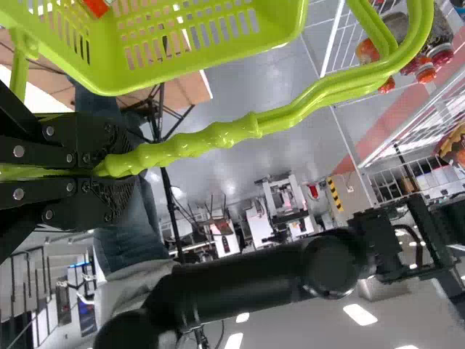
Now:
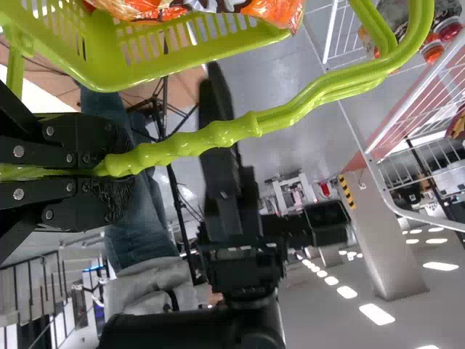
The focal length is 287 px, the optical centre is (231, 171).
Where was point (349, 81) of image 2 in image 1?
moved
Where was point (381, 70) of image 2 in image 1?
moved
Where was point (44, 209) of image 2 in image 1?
on the gripper
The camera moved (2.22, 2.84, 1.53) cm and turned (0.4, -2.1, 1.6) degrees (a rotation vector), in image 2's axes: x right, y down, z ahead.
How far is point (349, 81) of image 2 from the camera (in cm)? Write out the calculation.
Same point in image 1: it moved, so can't triangulate
Estimated depth ~ 17.5 cm
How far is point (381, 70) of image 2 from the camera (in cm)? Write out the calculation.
Same point in image 1: it moved, so can't triangulate
Estimated depth ~ 17.4 cm
